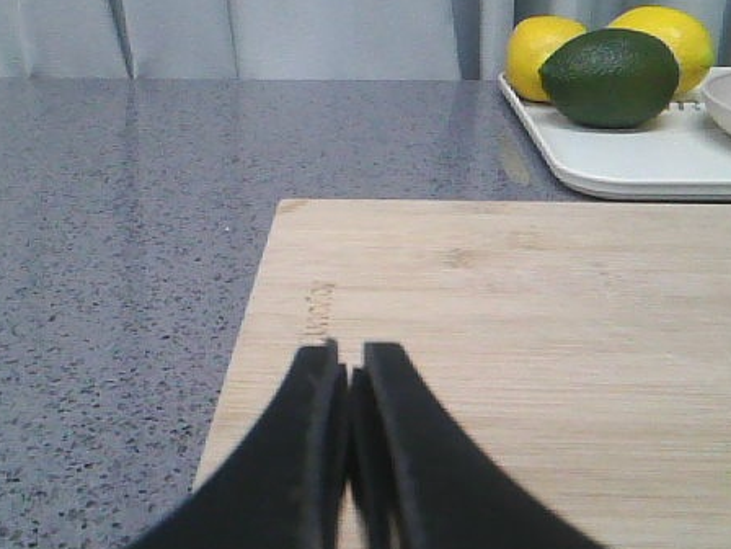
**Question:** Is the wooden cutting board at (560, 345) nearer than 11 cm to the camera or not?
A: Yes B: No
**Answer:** B: No

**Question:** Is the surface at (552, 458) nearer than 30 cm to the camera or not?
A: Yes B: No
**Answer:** A: Yes

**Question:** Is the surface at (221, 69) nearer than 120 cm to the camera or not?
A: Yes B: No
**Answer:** A: Yes

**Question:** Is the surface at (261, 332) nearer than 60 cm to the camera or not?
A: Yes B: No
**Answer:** A: Yes

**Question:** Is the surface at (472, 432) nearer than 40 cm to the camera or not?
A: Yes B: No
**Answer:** A: Yes

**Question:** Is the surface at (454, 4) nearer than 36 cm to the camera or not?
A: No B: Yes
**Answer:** A: No

